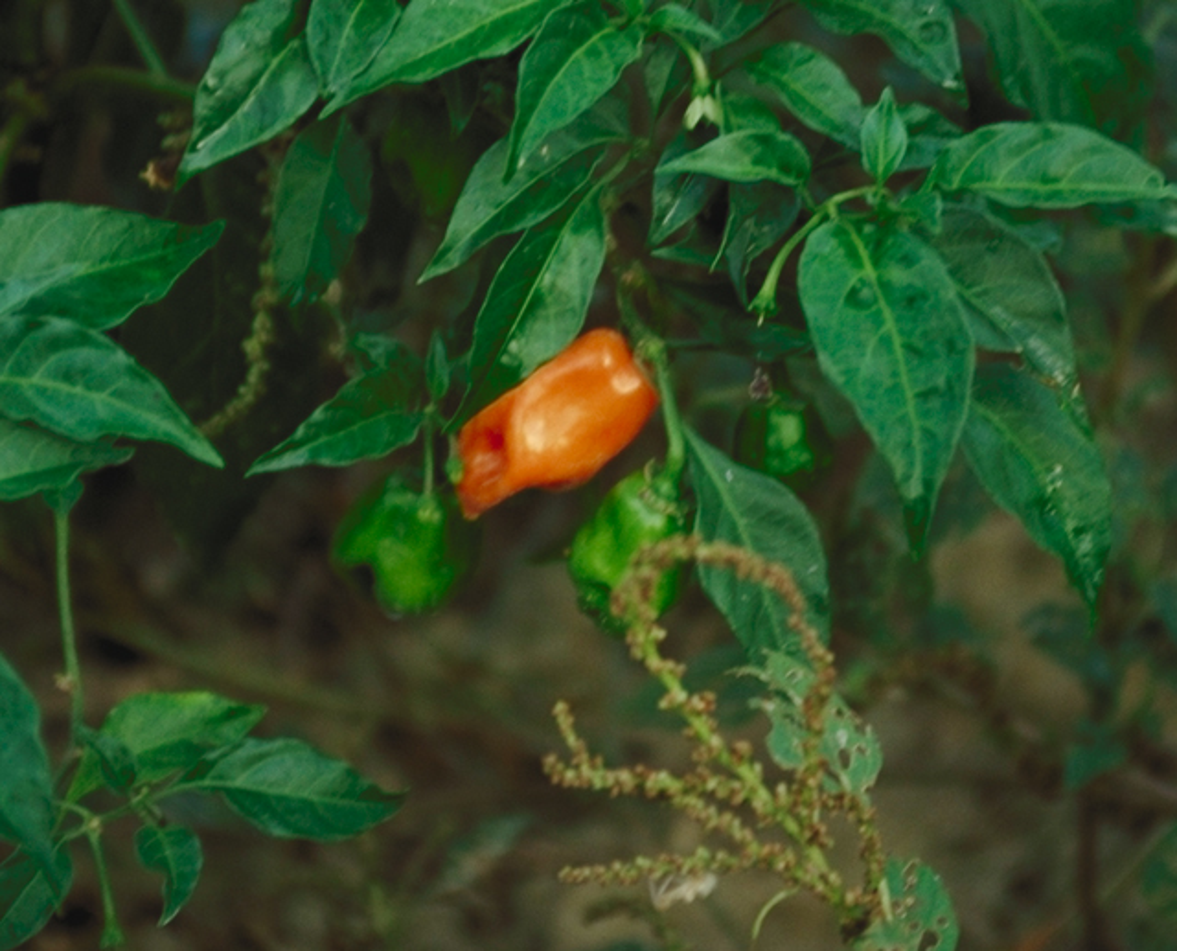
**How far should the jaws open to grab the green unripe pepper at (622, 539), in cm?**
2.4

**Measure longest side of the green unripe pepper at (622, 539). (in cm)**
3.5

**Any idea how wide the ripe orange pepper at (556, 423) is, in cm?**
2.6

